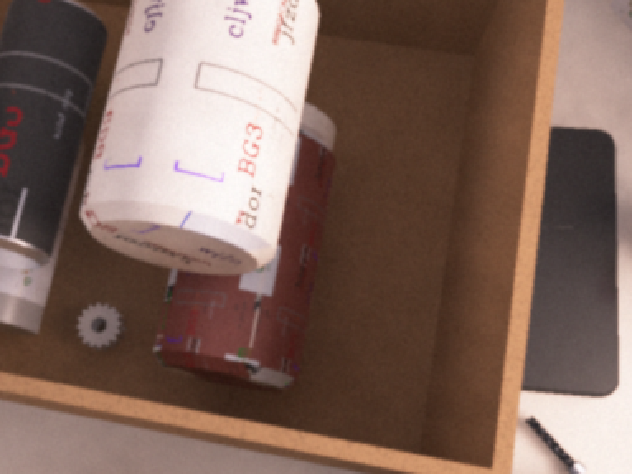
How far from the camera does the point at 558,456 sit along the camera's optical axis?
1.493 ft

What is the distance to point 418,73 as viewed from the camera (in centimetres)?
51.7

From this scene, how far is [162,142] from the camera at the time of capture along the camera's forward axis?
329 mm

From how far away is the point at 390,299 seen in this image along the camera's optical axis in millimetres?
478

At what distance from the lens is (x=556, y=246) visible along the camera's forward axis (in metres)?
0.484

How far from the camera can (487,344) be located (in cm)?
33.6

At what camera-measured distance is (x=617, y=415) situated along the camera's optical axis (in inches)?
18.44

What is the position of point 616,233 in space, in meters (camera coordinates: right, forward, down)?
(0.166, 0.489, -0.001)

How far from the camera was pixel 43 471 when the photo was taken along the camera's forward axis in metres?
0.446

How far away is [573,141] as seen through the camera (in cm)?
50.2
